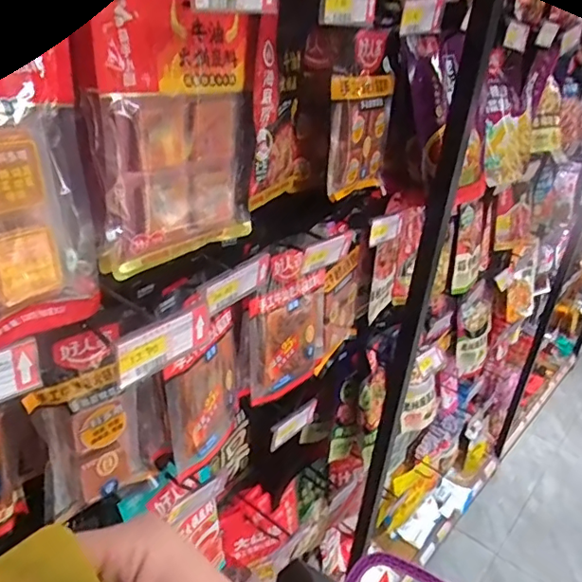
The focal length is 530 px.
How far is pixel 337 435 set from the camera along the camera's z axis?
111.5 cm

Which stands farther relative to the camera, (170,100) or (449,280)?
(449,280)

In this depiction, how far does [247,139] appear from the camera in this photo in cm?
59.9

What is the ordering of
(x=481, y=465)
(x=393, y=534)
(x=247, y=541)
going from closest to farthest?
(x=247, y=541) < (x=393, y=534) < (x=481, y=465)

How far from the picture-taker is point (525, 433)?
7.652ft

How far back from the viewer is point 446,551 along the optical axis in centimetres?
181.5

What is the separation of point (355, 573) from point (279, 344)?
0.623m

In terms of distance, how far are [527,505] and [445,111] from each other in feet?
5.537

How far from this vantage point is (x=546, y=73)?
1243 mm

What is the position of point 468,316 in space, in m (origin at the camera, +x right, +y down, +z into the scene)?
(0.469, 0.066, 1.408)

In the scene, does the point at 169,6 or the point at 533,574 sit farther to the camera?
the point at 533,574

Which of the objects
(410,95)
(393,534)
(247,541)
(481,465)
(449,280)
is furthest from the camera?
(481,465)

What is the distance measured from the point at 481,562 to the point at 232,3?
192.9 cm

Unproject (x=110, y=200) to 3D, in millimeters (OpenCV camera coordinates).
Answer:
(-165, -83, 489)

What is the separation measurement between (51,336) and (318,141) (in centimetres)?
44.8

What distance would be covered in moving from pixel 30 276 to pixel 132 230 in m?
0.127

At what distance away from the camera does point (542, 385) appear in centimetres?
246.7

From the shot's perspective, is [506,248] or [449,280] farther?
[506,248]

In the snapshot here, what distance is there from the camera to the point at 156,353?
441 millimetres

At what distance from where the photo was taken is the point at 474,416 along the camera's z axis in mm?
2053

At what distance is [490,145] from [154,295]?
0.656m

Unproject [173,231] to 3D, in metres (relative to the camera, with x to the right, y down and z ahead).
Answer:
(-0.122, -0.062, 0.555)

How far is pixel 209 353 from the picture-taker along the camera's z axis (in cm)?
65.1
